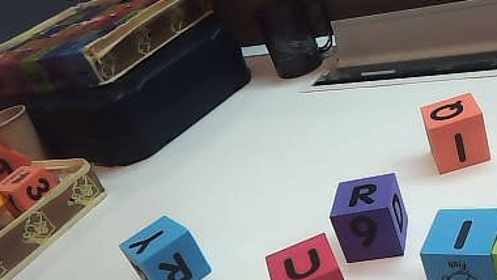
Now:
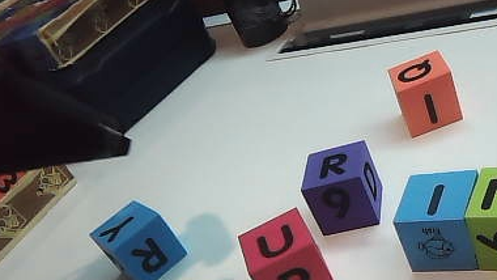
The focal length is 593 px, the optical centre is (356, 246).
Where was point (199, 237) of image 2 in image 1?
[225, 255]
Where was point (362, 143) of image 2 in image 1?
[393, 175]
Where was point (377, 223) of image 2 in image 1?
[401, 254]
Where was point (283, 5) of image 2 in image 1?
[319, 41]
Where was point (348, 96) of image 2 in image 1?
[378, 130]
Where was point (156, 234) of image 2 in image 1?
[184, 250]
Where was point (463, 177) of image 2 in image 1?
[492, 214]
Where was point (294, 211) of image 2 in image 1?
[322, 236]
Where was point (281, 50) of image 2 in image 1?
[315, 83]
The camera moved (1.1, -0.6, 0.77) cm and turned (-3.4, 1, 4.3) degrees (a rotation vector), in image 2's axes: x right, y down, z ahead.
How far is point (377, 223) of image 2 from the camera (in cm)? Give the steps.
In image 1: (401, 254)
Lens distortion: small
Without the rotation = (401, 254) rotated by (3.4, -1, -4.3) degrees = (390, 216)
Disparity in x = 390 - 377 = 13 px
Pixels from centre = 390 - 356 = 34 px
Depth = (focal length × move right - pixels from centre × move ahead) / disparity = (593 × 1.1 - 34 × 0.77) / 13 = (652.3 - 26.18) / 13 = 626.12 / 13 = 48.2 cm
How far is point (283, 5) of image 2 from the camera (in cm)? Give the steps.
In image 1: (319, 41)
Lens distortion: small
Without the rotation = (319, 41) rotated by (3.4, -1, -4.3) degrees = (291, 4)
Disparity in x = 291 - 283 = 8 px, too small to triangulate
Estimated depth ≈ 91.4 cm
